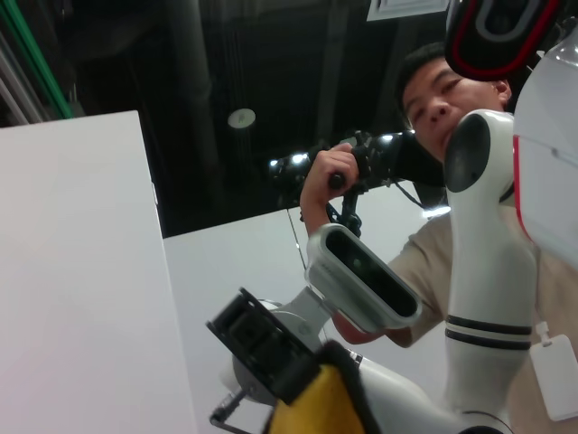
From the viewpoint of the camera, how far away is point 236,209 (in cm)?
491.0

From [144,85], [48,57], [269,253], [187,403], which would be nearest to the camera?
[187,403]

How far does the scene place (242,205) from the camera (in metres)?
4.93

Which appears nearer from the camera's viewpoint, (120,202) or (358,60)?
(120,202)

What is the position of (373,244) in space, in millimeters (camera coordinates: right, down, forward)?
(248, 68, 1513)

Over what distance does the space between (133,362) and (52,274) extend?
7.44 inches

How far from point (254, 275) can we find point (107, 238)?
0.68 m

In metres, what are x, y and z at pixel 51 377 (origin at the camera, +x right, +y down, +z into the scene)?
(-0.323, 0.219, 0.773)

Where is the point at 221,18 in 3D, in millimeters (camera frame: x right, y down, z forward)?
(-330, -1076, 2959)

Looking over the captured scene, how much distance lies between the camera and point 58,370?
77.9 cm

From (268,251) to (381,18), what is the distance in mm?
2108

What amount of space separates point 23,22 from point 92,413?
205.7cm

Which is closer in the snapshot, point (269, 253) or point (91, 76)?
point (269, 253)

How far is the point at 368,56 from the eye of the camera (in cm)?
383.2

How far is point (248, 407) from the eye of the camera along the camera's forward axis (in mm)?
1347

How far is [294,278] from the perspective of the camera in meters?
1.51

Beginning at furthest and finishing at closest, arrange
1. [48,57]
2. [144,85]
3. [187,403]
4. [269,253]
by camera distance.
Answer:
1. [144,85]
2. [48,57]
3. [269,253]
4. [187,403]

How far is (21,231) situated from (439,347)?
0.98 metres

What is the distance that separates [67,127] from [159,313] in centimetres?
39.5

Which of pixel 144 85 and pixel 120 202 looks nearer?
pixel 120 202

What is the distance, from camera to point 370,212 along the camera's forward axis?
1.57 meters

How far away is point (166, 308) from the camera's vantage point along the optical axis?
0.85m

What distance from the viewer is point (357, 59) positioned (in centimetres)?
384.3
